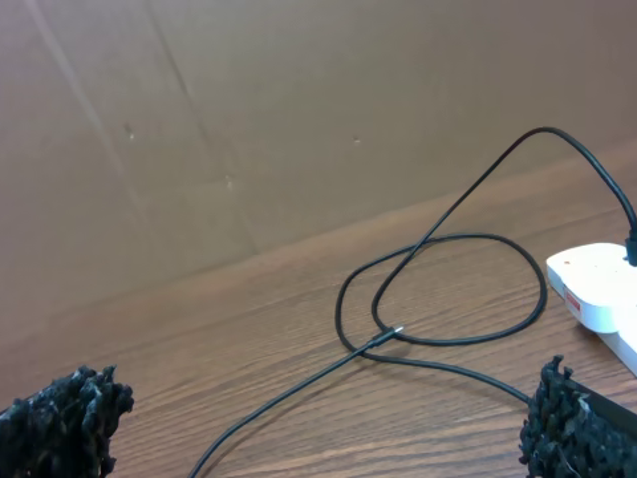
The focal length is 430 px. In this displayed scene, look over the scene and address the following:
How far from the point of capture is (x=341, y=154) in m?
0.596

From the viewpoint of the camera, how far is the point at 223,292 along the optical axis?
1.901 ft

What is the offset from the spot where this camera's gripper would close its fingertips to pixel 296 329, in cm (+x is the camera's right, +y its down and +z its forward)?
(-2.4, 5.9, 35.0)

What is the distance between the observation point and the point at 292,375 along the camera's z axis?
38.6 centimetres

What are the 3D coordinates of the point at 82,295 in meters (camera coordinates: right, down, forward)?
(-0.386, 0.092, 0.710)

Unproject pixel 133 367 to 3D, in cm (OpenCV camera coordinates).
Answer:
(-21.2, 14.7, 49.6)

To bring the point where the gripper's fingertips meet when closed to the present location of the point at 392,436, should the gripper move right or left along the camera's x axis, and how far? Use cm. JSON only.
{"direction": "right", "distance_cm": 4.9}

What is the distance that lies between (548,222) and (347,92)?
0.958ft

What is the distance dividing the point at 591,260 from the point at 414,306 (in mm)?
153

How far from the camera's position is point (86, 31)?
54.4 cm

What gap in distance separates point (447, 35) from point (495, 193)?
20.7 cm

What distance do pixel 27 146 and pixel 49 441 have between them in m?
0.667

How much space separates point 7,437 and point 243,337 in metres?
0.411

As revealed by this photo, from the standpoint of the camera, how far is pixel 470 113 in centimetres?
56.6

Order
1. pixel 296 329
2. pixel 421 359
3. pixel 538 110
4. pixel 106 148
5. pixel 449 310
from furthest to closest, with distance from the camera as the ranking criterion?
pixel 106 148
pixel 538 110
pixel 296 329
pixel 449 310
pixel 421 359

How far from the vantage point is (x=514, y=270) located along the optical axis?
405 millimetres

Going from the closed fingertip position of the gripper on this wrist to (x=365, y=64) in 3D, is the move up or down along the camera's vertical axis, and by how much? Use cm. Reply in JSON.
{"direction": "up", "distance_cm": 25.7}

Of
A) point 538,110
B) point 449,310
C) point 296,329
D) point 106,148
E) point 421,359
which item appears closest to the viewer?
point 421,359

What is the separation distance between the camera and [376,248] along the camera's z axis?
0.539 m

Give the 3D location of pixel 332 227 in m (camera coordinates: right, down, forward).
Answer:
(0.021, -0.017, 0.643)

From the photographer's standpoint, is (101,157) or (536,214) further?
(101,157)

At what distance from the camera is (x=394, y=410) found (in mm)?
311

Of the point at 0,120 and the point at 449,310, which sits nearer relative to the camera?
the point at 449,310

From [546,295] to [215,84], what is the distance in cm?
46.0

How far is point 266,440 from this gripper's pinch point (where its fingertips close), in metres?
0.268

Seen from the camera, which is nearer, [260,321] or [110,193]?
[260,321]

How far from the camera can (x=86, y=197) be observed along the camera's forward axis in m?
0.637
